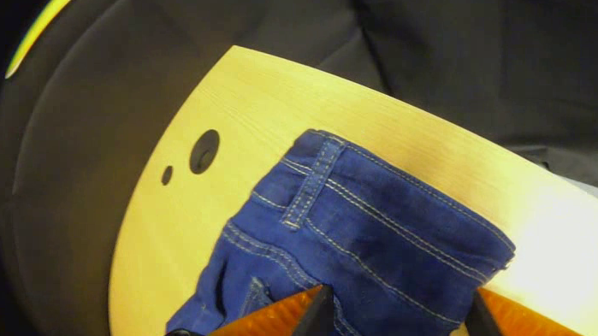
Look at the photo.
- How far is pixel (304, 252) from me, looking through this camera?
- 15.0 cm
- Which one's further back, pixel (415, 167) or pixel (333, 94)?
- Pixel (333, 94)
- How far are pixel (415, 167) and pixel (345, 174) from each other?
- 4.0 cm
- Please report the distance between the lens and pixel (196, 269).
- 21.3 cm
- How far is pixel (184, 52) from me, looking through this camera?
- 30.2 cm
